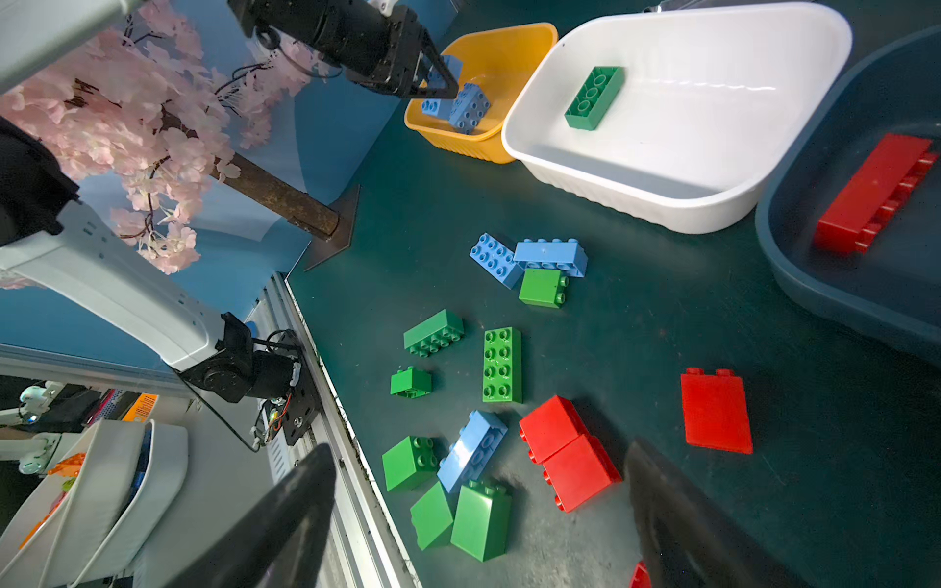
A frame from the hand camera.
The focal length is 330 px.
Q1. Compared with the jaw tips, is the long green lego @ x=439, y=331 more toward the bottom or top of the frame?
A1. The long green lego @ x=439, y=331 is nearer the top of the frame than the jaw tips.

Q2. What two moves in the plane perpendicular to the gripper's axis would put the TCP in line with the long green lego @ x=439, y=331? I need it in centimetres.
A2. Shift 3.3 centimeters left and 13.0 centimeters down.

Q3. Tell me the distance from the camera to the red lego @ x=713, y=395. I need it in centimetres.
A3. Approximately 20.1 centimeters.

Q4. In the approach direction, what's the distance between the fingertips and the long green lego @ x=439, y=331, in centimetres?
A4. Estimated 23.2 centimeters.

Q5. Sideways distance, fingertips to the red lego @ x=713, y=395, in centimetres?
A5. Probably 14.9 centimeters right.

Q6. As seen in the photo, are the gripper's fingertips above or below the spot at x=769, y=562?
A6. In the photo, the gripper's fingertips are above the spot at x=769, y=562.

